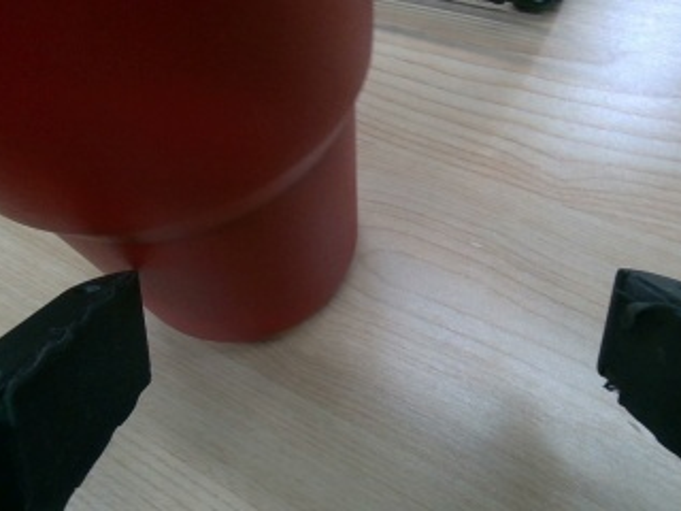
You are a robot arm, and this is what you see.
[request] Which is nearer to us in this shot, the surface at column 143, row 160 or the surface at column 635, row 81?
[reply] The surface at column 143, row 160.
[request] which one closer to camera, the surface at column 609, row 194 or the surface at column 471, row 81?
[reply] The surface at column 609, row 194.
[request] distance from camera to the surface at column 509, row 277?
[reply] 14.6cm.
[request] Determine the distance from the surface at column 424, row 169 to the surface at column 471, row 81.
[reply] 4.9cm.
